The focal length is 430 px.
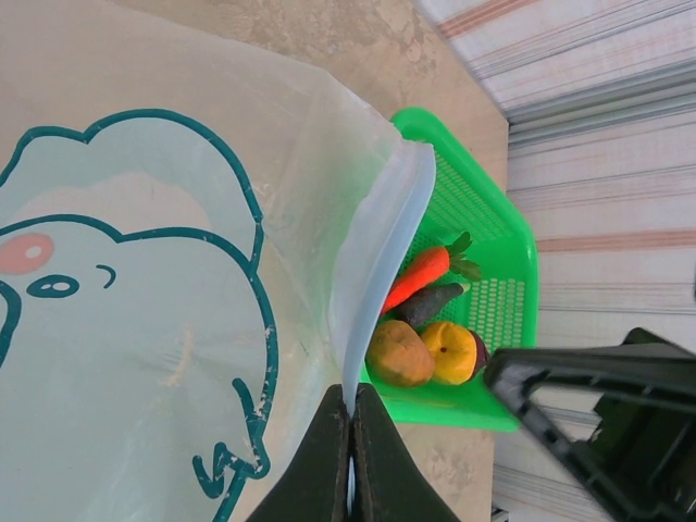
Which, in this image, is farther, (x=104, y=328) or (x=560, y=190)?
(x=560, y=190)

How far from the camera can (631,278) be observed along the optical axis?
27.10 inches

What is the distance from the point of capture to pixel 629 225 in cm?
70.7

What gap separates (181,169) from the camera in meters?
0.30

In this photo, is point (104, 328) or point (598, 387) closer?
point (598, 387)

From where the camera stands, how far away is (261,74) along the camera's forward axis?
358 millimetres

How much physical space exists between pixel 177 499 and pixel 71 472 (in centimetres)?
7.5

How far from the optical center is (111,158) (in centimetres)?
26.4

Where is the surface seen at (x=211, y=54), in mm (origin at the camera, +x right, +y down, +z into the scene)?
(-102, -156, 324)

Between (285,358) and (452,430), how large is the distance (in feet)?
1.13

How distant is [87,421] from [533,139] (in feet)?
2.84

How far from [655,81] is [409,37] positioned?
0.46 metres

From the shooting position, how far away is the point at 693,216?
653 millimetres

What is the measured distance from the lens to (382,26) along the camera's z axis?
50.0 centimetres

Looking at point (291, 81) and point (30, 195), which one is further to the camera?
point (291, 81)

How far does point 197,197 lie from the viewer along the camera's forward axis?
30.7 centimetres

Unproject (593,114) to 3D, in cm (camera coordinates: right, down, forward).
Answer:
(45.7, -26.2, 76.8)
